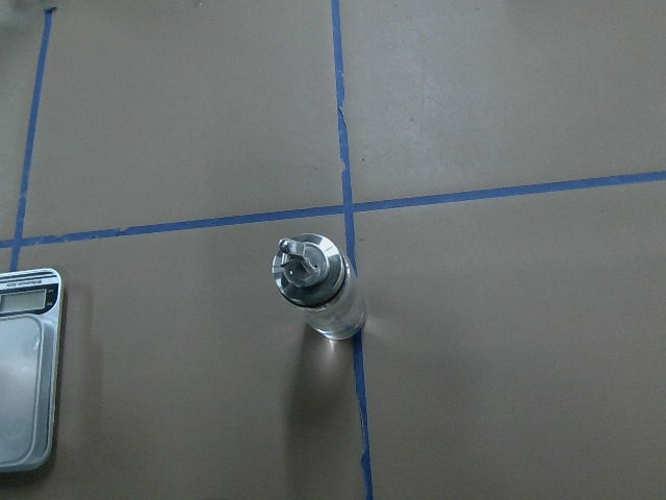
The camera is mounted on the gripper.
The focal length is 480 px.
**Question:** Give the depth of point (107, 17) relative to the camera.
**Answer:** Point (107, 17) sits about 0.653 m away.

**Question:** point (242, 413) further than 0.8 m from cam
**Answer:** no

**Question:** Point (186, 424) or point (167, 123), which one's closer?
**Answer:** Point (186, 424) is closest.

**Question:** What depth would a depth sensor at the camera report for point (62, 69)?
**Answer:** 0.636 m or so.

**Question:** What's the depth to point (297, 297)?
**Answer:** Maybe 0.339 m.

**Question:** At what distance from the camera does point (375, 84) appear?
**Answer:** It's 0.572 m away.

